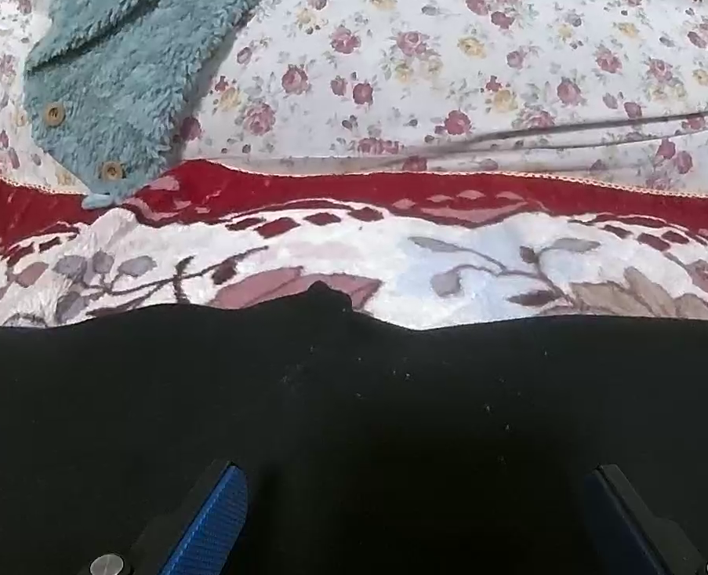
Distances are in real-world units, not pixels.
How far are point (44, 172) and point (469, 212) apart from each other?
482 millimetres

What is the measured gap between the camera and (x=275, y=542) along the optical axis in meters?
0.121

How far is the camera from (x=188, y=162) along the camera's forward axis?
0.445 metres

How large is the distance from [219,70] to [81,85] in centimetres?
16.6

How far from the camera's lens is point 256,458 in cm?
14.3

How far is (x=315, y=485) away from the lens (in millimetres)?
134

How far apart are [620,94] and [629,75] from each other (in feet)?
0.090

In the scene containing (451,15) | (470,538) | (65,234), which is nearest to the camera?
(470,538)

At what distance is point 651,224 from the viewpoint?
13.03 inches

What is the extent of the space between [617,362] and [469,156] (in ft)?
1.014

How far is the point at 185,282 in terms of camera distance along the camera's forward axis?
271mm

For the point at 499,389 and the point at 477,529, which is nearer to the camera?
the point at 477,529

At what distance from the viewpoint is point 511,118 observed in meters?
0.416

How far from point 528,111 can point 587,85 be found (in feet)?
0.234

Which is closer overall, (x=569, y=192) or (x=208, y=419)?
(x=208, y=419)

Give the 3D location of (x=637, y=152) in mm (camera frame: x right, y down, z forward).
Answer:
(276, -144, 410)

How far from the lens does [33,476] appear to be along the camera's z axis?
0.143 metres

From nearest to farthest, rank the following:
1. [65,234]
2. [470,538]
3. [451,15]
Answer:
[470,538], [65,234], [451,15]

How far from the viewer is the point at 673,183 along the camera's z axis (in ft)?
1.365

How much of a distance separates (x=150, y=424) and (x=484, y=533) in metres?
0.120

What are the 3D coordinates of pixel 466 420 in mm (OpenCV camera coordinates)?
(36, 43, 149)

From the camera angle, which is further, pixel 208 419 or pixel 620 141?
pixel 620 141

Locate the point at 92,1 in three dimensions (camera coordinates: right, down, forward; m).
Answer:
(-0.300, -0.326, 0.413)
